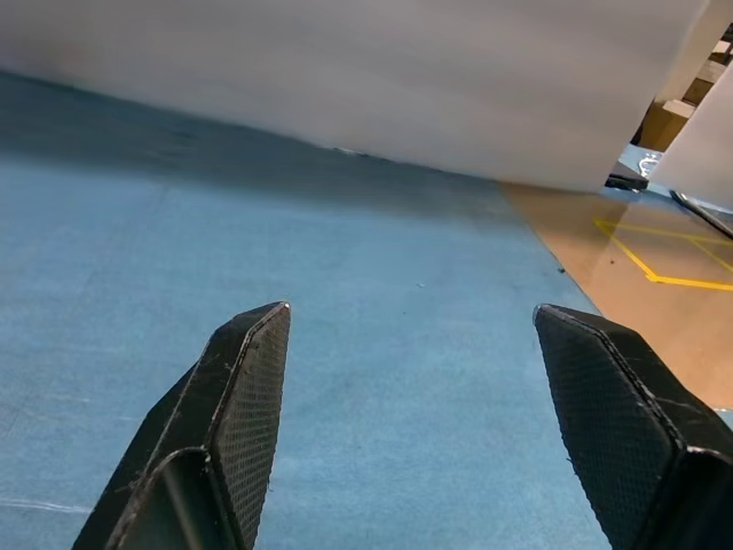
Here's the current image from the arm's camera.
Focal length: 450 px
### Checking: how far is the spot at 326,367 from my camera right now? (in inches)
10.7

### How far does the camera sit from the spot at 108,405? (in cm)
21.7

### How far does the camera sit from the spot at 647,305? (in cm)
42.4

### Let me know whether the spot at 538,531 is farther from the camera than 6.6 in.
Yes

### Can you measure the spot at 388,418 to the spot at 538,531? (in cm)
9.0

